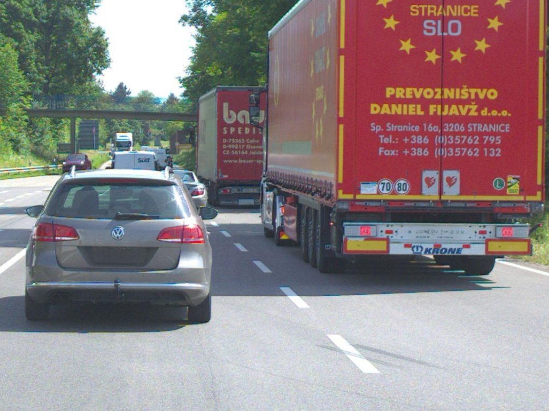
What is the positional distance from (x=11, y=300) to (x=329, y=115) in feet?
23.5

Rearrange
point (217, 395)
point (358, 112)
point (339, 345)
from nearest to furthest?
1. point (217, 395)
2. point (339, 345)
3. point (358, 112)

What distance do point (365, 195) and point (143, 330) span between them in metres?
6.13

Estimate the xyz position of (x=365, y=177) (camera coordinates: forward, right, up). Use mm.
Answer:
(21728, 1074, 330)

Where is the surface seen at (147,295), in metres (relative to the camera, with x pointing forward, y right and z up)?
(15.98, -1.11, -0.79)

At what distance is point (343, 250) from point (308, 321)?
6.29m

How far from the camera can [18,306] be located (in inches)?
758

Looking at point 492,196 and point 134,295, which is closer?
point 134,295

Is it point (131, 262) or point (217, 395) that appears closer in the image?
point (217, 395)

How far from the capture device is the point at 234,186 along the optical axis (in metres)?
58.6

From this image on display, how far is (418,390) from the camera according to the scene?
12797 mm

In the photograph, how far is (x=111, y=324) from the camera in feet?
56.8

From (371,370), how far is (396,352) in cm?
139

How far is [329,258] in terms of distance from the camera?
26.7 m

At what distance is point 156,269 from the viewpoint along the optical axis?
16.1 metres

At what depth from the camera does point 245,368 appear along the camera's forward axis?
45.3 ft

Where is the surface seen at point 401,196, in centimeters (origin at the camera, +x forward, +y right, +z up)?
(2215, 153, 11)

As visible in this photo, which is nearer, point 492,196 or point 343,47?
point 492,196

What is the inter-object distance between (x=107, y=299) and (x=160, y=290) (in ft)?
1.60

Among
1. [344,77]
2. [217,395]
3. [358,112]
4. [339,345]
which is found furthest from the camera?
[344,77]

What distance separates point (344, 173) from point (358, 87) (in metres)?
2.18

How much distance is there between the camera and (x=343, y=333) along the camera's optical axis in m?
16.7

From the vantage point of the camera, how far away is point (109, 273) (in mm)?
16054
